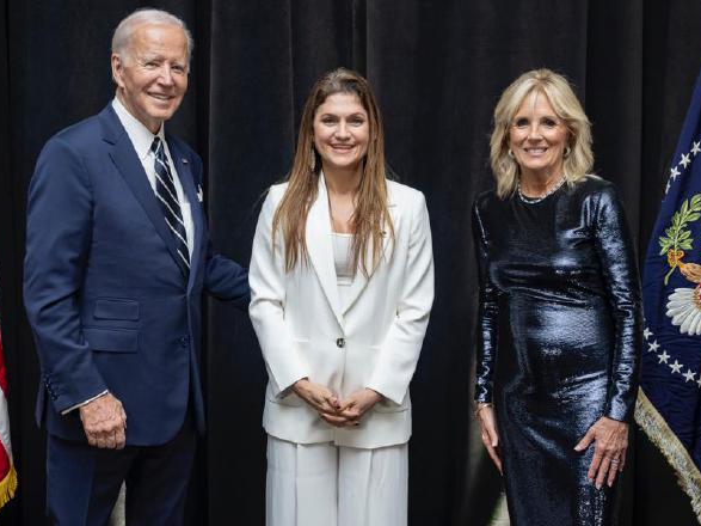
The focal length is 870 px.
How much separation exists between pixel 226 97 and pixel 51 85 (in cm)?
61

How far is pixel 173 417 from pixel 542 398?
35.7 inches

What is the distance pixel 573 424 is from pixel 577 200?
21.0 inches

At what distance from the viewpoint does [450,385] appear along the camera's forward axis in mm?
3226

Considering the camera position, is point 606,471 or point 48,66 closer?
point 606,471

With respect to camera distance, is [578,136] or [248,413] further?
[248,413]

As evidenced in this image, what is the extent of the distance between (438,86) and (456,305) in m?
0.79

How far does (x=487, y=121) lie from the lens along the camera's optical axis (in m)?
3.12

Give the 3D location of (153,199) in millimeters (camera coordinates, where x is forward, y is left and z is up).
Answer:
(2103, 477, 155)

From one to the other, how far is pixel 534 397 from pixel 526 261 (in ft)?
1.10

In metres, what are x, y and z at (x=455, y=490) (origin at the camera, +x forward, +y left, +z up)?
(3.22, -0.39, -0.83)

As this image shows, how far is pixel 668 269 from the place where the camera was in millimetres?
2673

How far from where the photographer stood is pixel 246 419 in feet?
10.6

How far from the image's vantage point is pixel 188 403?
223cm

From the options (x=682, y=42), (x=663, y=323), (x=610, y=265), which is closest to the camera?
(x=610, y=265)

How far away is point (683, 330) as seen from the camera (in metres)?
2.66

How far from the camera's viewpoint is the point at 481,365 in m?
2.25

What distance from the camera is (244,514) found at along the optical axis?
3236mm

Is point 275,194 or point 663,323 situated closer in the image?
point 275,194

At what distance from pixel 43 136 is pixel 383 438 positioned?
5.46 ft

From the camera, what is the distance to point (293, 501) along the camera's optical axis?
2192 mm

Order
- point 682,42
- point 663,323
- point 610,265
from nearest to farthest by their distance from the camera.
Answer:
point 610,265
point 663,323
point 682,42

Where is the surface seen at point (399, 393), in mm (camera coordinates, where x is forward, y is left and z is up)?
(2162, -121, -323)
